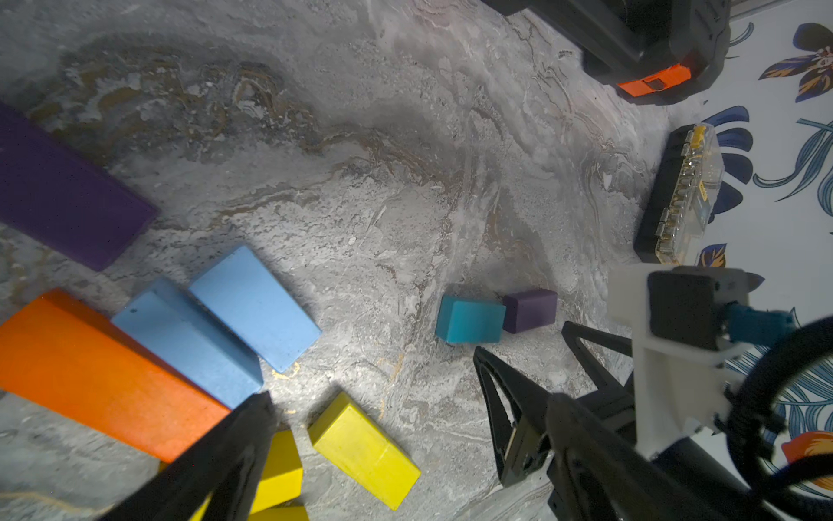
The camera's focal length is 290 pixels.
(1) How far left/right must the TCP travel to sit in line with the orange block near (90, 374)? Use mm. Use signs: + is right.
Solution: -123
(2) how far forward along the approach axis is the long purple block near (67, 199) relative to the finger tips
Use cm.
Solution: 3.7
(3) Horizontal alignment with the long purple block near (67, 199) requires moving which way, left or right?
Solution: left
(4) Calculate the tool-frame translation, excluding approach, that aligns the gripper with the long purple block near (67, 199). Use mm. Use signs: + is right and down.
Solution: -122, -56
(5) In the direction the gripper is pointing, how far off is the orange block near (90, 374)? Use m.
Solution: 0.017
